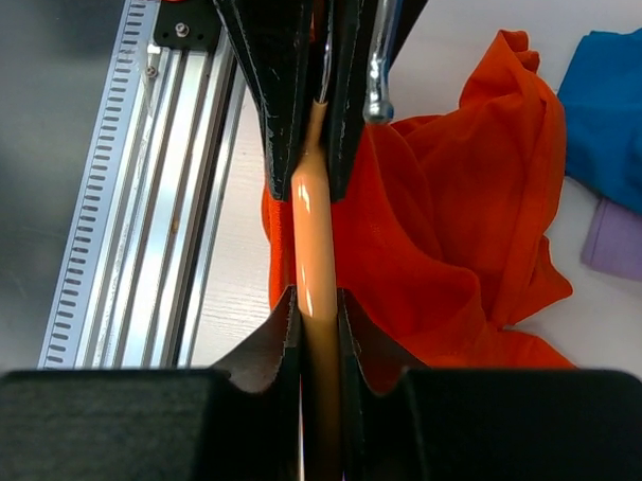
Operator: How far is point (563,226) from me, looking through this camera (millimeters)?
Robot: 356 millimeters
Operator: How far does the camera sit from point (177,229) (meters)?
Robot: 0.412 meters
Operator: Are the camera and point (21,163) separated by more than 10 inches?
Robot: Yes
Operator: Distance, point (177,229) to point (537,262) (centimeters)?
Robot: 32.9 centimeters
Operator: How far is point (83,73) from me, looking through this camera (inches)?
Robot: 18.0 inches
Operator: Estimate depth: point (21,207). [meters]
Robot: 0.444 meters
